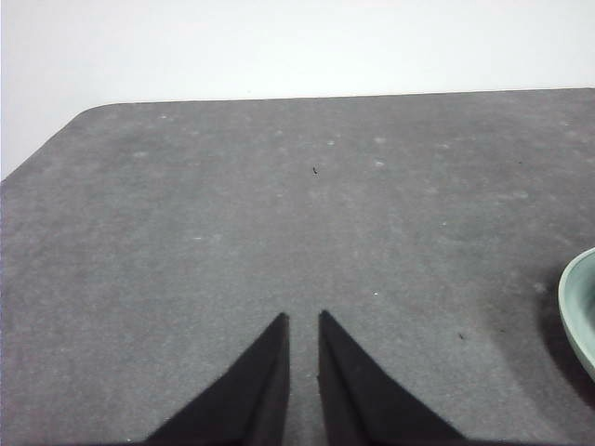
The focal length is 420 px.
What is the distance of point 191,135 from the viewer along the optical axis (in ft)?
1.87

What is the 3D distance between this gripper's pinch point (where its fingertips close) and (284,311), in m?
0.17

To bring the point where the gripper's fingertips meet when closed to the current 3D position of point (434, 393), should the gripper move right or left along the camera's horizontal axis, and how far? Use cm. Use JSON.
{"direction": "right", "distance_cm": 7.1}

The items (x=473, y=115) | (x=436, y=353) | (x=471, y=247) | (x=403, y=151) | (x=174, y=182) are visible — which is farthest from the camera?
(x=473, y=115)

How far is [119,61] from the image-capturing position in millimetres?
655

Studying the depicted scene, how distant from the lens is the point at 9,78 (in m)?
0.65

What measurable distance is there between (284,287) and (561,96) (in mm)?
636

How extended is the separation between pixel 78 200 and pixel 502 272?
1.296 feet

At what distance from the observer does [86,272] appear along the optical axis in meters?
0.33

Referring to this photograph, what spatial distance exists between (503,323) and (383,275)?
0.09 meters

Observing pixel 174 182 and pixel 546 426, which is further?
pixel 174 182

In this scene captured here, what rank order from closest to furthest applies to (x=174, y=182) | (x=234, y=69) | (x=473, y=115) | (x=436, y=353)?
(x=436, y=353) → (x=174, y=182) → (x=473, y=115) → (x=234, y=69)

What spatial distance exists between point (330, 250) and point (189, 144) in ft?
0.95

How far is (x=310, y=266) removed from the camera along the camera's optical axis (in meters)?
0.33

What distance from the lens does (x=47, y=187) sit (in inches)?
17.71

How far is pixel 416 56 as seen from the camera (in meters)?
0.69

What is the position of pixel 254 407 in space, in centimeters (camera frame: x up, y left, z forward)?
(-3.3, 0.9, 7.6)

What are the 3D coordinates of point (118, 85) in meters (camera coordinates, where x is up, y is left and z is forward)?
(0.220, 0.295, 0.672)

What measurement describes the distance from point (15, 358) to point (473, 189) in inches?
16.09

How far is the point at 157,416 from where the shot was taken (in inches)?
8.90

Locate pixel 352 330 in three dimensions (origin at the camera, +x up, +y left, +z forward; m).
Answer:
(-0.070, -0.031, 0.275)

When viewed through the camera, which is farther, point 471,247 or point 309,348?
point 471,247

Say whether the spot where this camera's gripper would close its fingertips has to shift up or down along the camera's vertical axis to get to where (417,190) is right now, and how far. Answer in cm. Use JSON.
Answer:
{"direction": "up", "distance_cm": 6.4}

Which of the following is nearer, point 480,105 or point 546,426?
point 546,426

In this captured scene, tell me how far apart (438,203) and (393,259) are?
0.11 metres

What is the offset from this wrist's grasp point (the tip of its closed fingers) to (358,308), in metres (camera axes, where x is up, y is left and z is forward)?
(-0.029, -0.036, 0.167)

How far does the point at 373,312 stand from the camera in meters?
0.29
